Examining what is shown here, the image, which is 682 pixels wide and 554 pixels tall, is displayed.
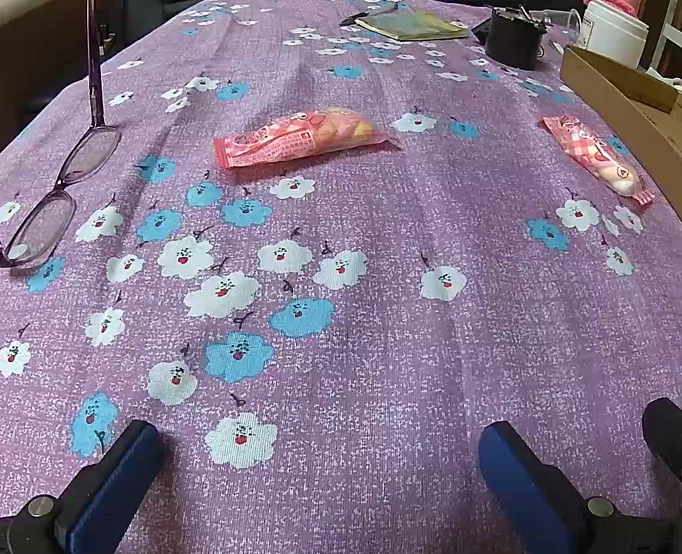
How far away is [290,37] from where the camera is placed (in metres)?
0.342

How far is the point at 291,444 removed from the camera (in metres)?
0.108

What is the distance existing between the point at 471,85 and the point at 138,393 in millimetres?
301

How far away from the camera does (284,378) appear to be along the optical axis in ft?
0.397

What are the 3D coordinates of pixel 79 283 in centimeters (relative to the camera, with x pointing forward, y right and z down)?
(14.0, -11.3, 0.0)

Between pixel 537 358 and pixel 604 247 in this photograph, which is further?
pixel 604 247

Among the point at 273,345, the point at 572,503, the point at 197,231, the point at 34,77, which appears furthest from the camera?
the point at 34,77

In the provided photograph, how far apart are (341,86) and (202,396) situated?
0.742 ft

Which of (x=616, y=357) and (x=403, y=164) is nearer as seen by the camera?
(x=616, y=357)

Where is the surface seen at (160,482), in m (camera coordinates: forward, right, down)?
(0.096, -0.055, 0.062)

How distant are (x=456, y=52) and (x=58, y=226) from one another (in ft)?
1.250

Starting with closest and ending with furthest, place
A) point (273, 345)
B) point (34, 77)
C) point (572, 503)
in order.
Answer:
point (572, 503) → point (273, 345) → point (34, 77)

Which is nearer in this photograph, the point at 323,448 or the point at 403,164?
the point at 323,448

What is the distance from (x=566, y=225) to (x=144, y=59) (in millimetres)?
388

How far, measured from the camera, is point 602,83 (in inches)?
9.96

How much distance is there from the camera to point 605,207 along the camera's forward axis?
19.2 cm

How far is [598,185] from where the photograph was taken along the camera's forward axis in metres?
0.205

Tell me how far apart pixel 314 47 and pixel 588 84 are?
0.850 feet

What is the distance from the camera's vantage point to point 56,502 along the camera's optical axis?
5.7 centimetres

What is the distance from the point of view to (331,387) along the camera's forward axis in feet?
0.394

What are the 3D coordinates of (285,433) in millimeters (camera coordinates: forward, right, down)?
(109, -17, 48)

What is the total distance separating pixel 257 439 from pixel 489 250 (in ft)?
0.400

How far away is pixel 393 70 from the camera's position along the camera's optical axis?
27.7 cm
